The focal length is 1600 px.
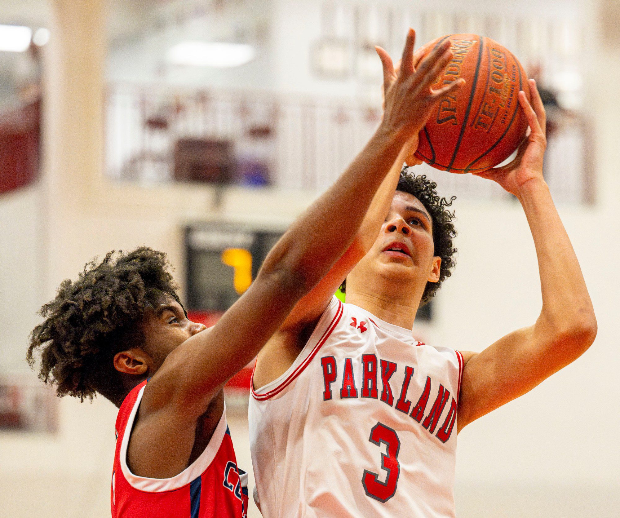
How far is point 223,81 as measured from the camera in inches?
983

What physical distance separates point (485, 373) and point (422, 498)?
64 cm

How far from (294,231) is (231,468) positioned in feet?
3.60

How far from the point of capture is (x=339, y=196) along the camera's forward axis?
3.48 m

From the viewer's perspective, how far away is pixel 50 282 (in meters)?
15.9

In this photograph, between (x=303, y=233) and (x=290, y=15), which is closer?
(x=303, y=233)

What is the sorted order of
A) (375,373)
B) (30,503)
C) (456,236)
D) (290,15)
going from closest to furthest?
(375,373), (456,236), (30,503), (290,15)

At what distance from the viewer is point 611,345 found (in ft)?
56.4

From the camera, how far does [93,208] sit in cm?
1620

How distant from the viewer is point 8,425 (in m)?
15.6

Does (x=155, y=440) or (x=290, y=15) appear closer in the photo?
(x=155, y=440)

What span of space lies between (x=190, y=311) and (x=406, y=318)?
10.6 meters

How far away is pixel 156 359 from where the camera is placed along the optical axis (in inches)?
173

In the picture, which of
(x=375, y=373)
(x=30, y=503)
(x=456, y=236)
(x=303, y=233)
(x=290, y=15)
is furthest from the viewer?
(x=290, y=15)

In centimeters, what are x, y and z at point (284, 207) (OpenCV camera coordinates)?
(-28, -55, 1708)

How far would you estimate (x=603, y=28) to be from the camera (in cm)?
1900

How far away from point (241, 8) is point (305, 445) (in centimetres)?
1975

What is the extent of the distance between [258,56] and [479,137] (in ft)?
64.8

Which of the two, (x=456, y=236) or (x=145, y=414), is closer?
(x=145, y=414)

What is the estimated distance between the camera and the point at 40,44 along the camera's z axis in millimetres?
17500

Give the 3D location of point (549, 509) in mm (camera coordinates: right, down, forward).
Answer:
(2459, 2572, 16406)

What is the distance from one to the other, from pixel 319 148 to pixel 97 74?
3.43 metres

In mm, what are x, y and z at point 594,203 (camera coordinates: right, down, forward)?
(3243, -630, 18234)
